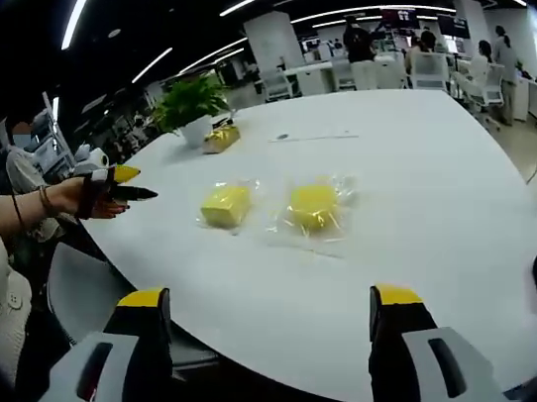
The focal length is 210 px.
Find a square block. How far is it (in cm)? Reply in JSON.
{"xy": [225, 205], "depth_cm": 39.0}
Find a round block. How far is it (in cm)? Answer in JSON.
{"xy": [314, 205], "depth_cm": 31.6}
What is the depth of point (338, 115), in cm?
70.9
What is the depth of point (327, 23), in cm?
411.6
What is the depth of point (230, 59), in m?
4.700
